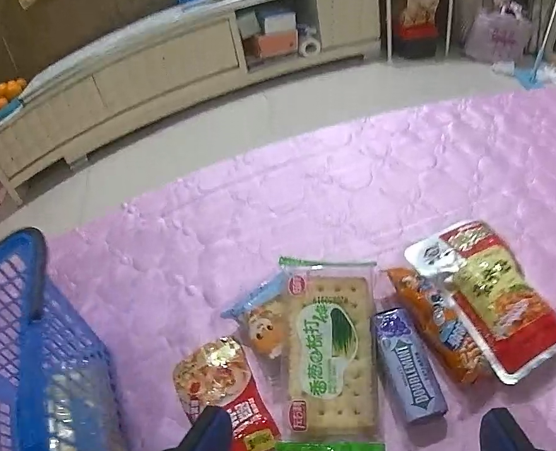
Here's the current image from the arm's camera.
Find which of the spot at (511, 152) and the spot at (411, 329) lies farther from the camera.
spot at (511, 152)
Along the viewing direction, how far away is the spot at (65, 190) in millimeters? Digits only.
1380
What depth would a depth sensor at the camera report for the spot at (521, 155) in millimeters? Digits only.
355
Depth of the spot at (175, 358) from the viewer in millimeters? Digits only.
277
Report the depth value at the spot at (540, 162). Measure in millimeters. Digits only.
343
